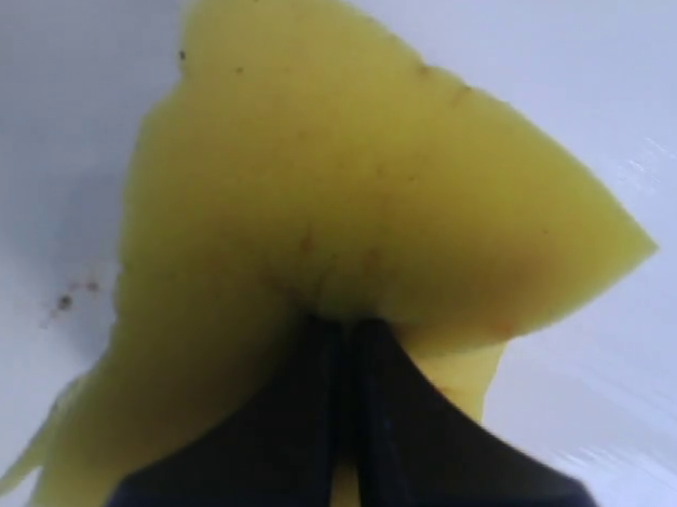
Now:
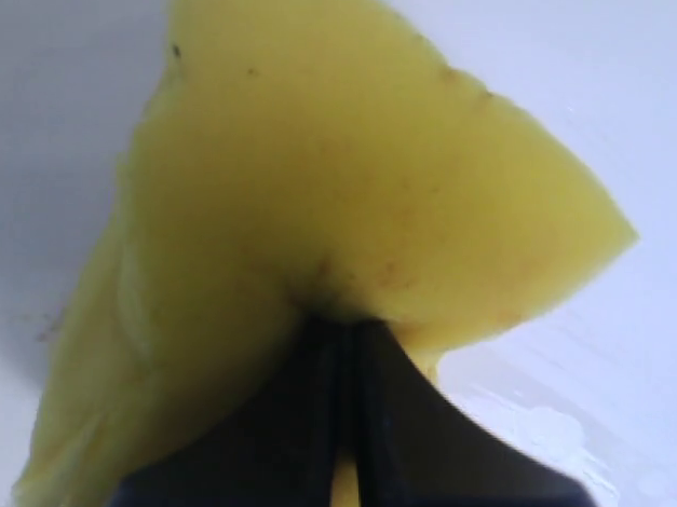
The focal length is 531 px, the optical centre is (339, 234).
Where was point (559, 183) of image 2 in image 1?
[551, 172]
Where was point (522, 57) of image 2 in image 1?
[500, 50]
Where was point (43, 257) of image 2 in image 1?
[57, 257]
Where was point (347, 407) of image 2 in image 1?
on the gripper
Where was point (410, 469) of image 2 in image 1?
on the gripper
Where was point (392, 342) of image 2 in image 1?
on the gripper
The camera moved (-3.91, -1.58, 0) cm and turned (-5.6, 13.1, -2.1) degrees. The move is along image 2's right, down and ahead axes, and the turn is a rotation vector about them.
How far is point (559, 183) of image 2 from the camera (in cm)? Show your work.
Match in image 1: (551, 172)
Lens distortion: small
Corrected for the turn = (551, 172) rotated by (5.6, -13.1, 2.1) degrees = (425, 129)
Parallax in x = 425 - 559 = -134 px
Pixels from centre = 425 - 339 = 86 px
Depth = (focal length * move right - pixels from centre * move ahead) / parallax = (531 * (-3.91) - 86 * 0) / (-134) = (-2076.21 - 0) / (-134) = -2076.21 / (-134) = 15.5 cm
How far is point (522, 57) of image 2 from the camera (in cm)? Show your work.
Match in image 1: (500, 50)
Lens distortion: small
Corrected for the turn = (500, 50) rotated by (5.6, -13.1, 2.1) degrees = (385, 3)
Parallax in x = 385 - 522 = -137 px
Pixels from centre = 385 - 339 = 46 px
Depth = (focal length * move right - pixels from centre * move ahead) / parallax = (531 * (-3.91) - 46 * 0) / (-137) = (-2076.21 - 0) / (-137) = -2076.21 / (-137) = 15.2 cm
